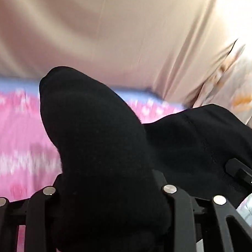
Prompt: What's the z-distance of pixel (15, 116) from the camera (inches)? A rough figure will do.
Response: 17 inches.

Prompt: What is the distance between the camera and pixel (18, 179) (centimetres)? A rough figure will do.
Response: 30 centimetres.

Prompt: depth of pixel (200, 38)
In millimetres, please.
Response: 633 millimetres.

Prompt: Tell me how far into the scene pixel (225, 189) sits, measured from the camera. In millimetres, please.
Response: 141 millimetres.

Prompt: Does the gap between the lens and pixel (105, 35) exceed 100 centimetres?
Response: No.

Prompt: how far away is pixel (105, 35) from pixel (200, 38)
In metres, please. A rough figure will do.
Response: 0.43 metres.

